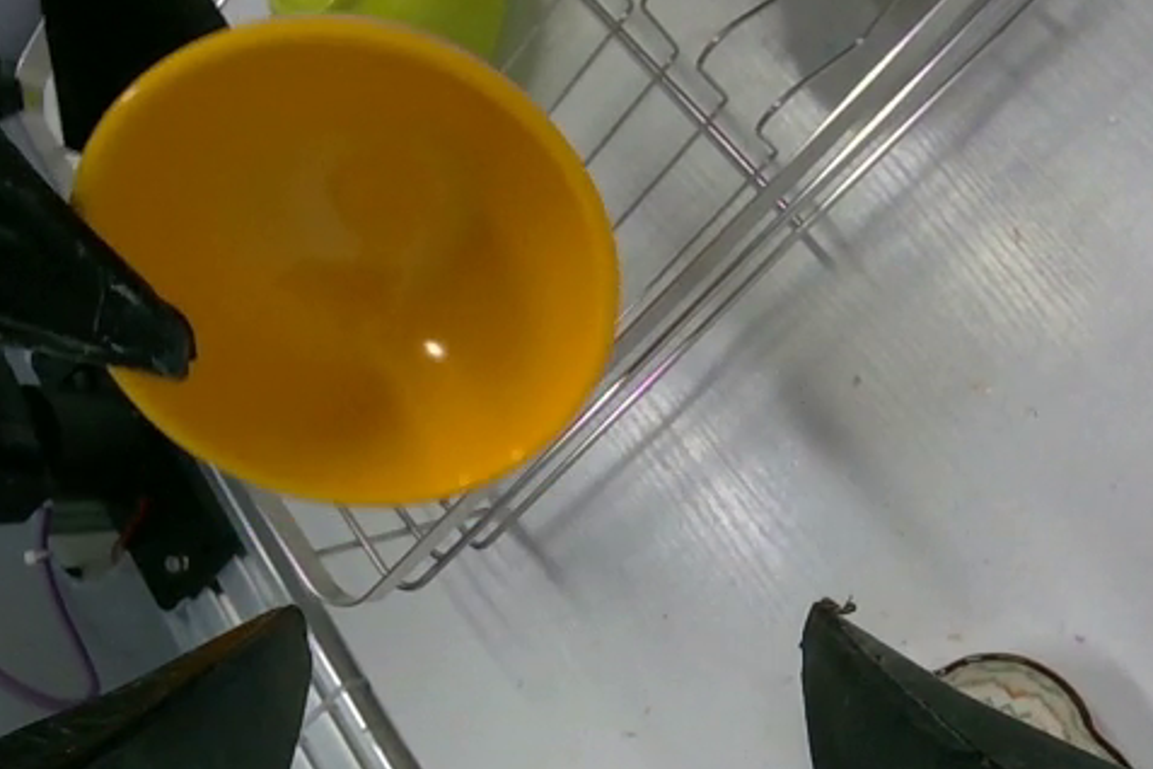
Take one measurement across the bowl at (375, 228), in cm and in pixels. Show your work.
Physical size ≈ 9.7 cm
Edges: (295, 21), (410, 501)
Apparent size = √((410 − 295)² + (501 − 21)²) = 494 px
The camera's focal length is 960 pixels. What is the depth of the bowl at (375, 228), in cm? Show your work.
Depth = focal length × physical size ÷ apparent size = 960 × 9.7 ÷ 494 = 18.9 cm
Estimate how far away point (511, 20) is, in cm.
43.2
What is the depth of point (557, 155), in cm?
17.6
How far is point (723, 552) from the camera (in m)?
0.40
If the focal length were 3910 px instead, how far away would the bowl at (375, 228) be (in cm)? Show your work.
Depth = focal length × physical size ÷ apparent size = 3910 × 9.7 ÷ 494 = 76.8 cm
